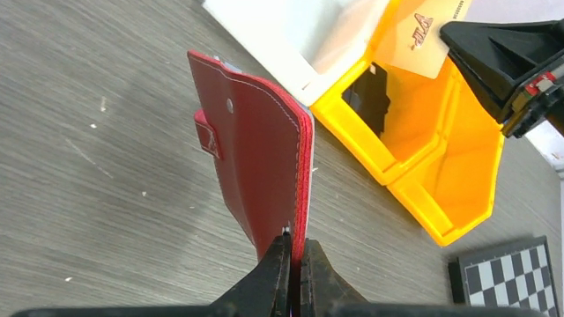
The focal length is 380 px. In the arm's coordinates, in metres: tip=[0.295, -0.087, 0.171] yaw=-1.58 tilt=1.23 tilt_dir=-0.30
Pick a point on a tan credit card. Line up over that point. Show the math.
Tan credit card: pixel (413, 51)
Spot straight below the gripper: (151, 271)
Offset right in the image ~ 0.148 m
Offset up in the image ~ 0.177 m
Image right, in the arm's axes = (cos(yaw), sin(yaw)) = (cos(-1.58), sin(-1.58)) = (-0.009, -1.000)
Image up, in the arm's axes = (-sin(yaw), cos(yaw)) = (1.000, -0.009)
Move = offset right * image right + offset up * image up = 0.148 * (-0.009, -1.000) + 0.177 * (1.000, -0.009) = (0.176, -0.150) m
Target = tip + move = (0.295, -0.087) + (0.176, -0.150) = (0.471, -0.237) m
Length of the move = sqrt(0.176**2 + (-0.150)**2) = 0.231 m
Lined up to begin with (within 0.02 m)? 0.231 >= 0.02, so no
